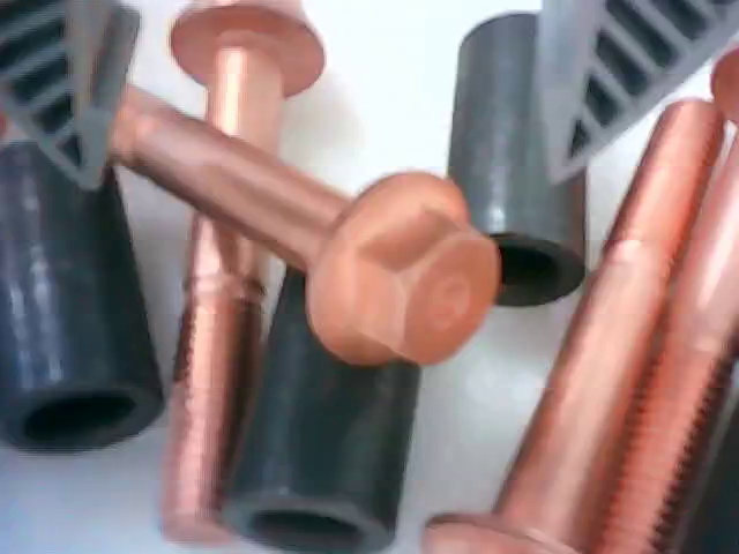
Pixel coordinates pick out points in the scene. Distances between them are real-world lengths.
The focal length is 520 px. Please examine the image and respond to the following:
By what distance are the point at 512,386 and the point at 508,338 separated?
0.020 meters

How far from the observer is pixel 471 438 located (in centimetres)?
19.3

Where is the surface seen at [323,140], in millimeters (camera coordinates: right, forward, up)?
(-17, 193, 51)

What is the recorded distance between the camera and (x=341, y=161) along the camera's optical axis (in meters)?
0.195

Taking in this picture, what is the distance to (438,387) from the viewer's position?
0.599ft

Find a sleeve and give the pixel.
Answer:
(318,463)

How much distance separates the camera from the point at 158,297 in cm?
18.8

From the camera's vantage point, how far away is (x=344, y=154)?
19.4 cm

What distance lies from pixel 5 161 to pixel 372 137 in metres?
0.114

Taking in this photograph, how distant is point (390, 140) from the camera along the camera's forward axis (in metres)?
0.191

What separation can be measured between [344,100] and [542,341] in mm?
109

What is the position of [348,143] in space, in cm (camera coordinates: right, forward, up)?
(-0.8, 19.3, 4.9)

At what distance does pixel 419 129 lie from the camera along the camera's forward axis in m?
0.189

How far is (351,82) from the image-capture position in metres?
0.188
